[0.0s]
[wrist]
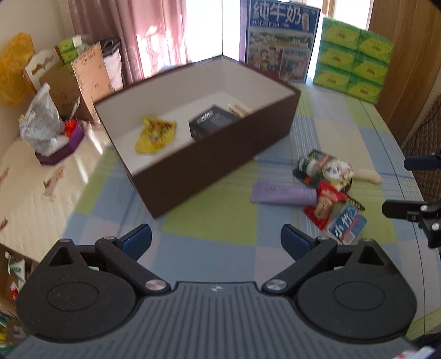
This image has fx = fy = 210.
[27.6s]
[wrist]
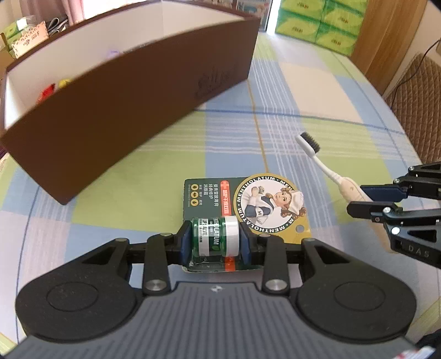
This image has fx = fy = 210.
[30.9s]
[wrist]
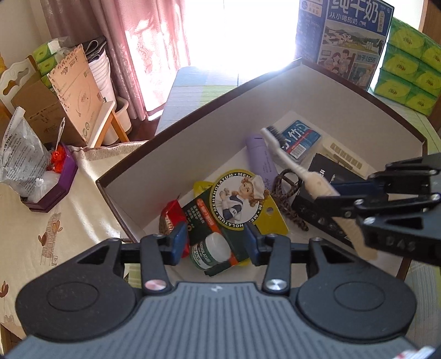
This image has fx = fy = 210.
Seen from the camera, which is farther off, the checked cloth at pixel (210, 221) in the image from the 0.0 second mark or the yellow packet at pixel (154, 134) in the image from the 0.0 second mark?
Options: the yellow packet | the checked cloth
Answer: the yellow packet
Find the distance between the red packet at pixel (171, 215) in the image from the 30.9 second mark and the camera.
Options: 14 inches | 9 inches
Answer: 9 inches
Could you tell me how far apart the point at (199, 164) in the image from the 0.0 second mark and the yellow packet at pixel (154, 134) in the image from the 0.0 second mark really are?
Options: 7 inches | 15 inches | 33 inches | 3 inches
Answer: 7 inches
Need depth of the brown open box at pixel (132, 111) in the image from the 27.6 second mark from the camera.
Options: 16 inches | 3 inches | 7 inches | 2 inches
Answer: 7 inches
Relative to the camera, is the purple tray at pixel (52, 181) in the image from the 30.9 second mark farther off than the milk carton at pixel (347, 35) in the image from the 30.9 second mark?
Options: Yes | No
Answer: Yes
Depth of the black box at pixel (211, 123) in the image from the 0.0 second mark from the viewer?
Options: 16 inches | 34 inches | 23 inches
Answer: 16 inches
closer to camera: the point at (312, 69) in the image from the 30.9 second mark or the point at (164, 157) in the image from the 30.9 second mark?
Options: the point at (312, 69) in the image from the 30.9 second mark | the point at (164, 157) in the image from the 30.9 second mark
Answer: the point at (164, 157) in the image from the 30.9 second mark
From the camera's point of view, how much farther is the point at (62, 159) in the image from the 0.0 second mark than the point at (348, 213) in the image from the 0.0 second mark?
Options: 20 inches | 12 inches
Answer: 20 inches
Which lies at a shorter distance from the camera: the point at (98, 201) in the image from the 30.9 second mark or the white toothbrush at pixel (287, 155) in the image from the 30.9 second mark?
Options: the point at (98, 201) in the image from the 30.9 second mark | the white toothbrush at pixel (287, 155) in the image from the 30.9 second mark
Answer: the white toothbrush at pixel (287, 155) in the image from the 30.9 second mark
